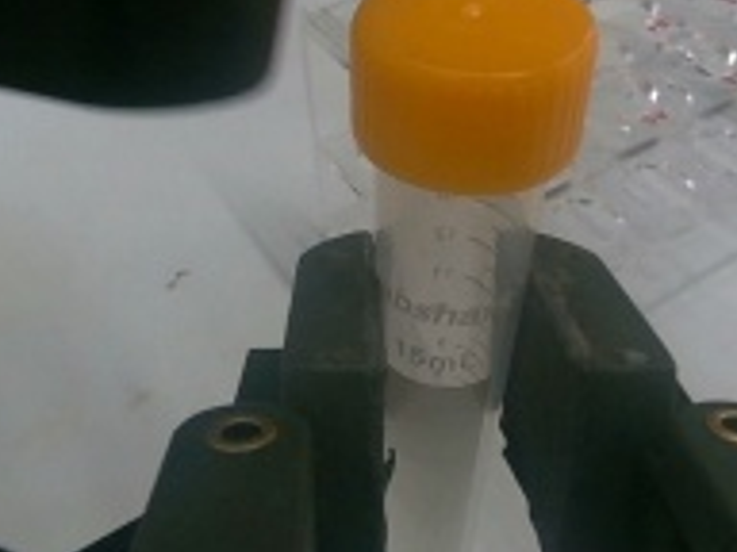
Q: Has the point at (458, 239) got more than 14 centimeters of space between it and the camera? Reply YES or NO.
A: NO
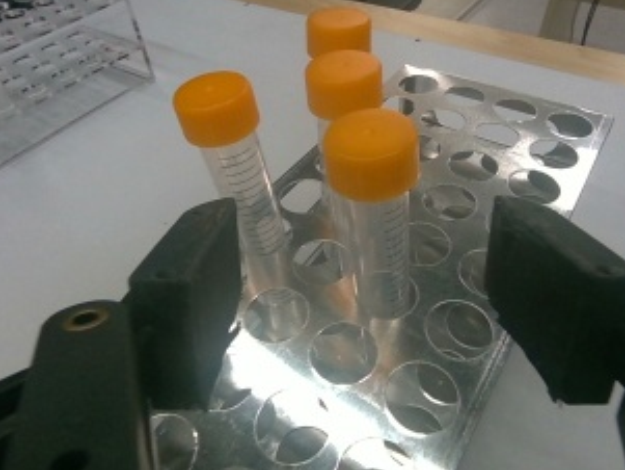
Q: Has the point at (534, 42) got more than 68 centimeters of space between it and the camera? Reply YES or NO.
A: NO
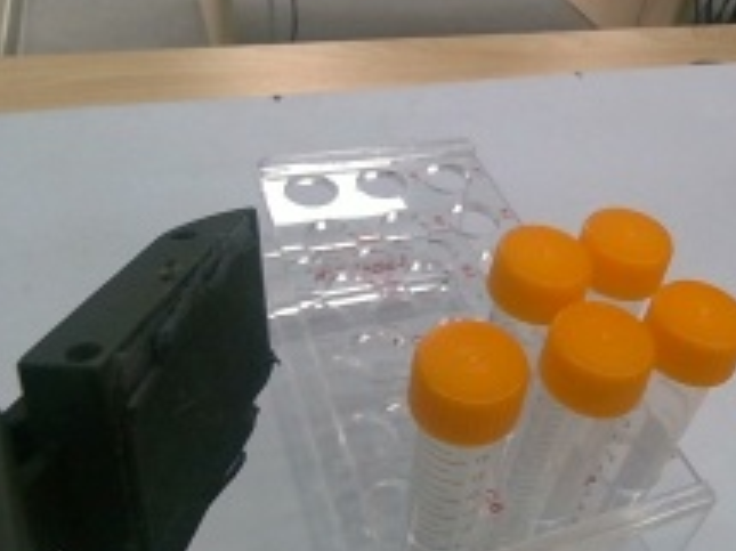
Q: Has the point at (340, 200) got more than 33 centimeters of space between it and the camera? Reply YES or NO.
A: NO
